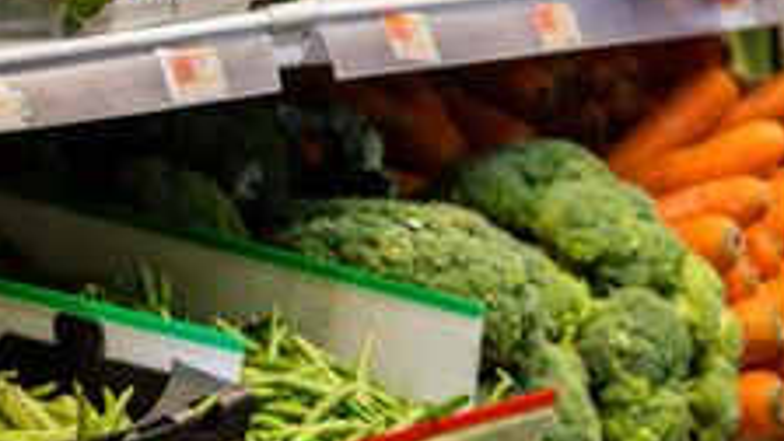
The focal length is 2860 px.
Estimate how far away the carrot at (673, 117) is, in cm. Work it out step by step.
Edge pixels: (620, 176), (732, 73)
Physical size ≈ 19.2 cm
Apparent size = √((732 − 620)² + (176 − 73)²) = 152 px
Distance = focal length × physical size / apparent size = 2860 × 19.2 / 152 = 361.3 cm
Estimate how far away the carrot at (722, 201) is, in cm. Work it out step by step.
Edge pixels: (657, 199), (773, 199)
Physical size ≈ 14.2 cm
Apparent size = 773 − 657 = 116 px
Distance = focal length × physical size / apparent size = 2860 × 14.2 / 116 = 350.1 cm
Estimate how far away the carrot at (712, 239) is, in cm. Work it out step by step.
Edge pixels: (672, 221), (731, 267)
Physical size ≈ 8.9 cm
Apparent size = √((731 − 672)² + (267 − 221)²) = 75 px
Distance = focal length × physical size / apparent size = 2860 × 8.9 / 75 = 339.4 cm
